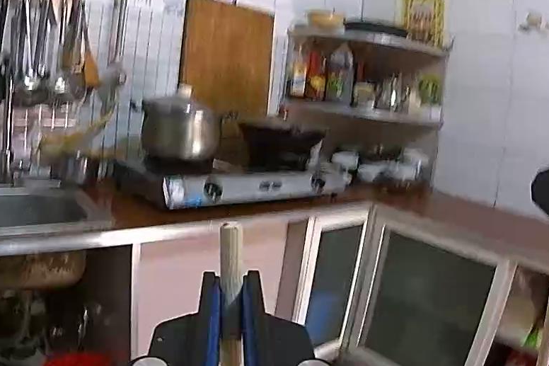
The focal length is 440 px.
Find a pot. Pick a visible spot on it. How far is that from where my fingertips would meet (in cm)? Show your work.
Where the fingertips would meet: pixel (229, 293), depth ≈ 13.1 cm
Pot: pixel (180, 128), depth ≈ 121.7 cm
Forward = object depth - fingertip depth = 121.7 - 13.1 = 108.6 cm
Right of the fingertips ≈ -13.8 cm
Down from the fingertips ≈ -17.6 cm
Distance = sqrt(forward^2 + right^2 + down^2) = sqrt(108.6^2 + (-13.8)^2 + (-17.6)^2) = 110.9 cm
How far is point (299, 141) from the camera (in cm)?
144.4
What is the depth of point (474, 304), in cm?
120.2
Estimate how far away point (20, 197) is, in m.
1.112
